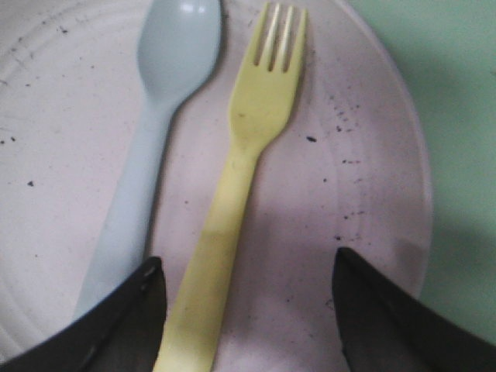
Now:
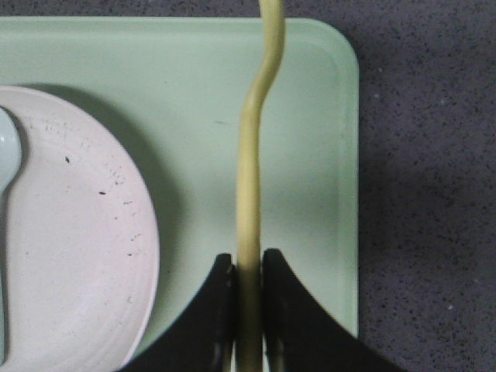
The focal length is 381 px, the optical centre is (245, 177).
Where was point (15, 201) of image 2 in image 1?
[183, 122]
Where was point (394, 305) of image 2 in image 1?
out of view
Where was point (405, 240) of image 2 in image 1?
out of view
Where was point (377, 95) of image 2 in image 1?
out of view
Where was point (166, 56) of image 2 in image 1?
out of view
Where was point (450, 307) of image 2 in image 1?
out of view
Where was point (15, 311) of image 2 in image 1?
hidden
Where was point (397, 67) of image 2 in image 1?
out of view
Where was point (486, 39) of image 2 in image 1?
out of view
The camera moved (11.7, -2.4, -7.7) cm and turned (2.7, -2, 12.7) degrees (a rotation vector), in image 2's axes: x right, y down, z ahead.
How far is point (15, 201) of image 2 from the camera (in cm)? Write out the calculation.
Same point in image 1: (183, 122)
Lens distortion: small
With the camera's turn undone = (183, 122) rotated by (-2.7, 2, -12.7) degrees = (188, 154)
Parallax in x = 188 - 15 = 173 px
Pixels from centre = 188 - 245 = -57 px
Depth = (focal length * move right - pixels from centre * move ahead) / parallax = (381 * 11.7 - (-57) * (-7.7)) / 173 = (4457.7 - 438.9) / 173 = 4018.8 / 173 = 23.2 cm
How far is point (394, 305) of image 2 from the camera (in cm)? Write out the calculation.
Same point in image 1: out of view, so can't triangulate
Depth: about 22.2 cm
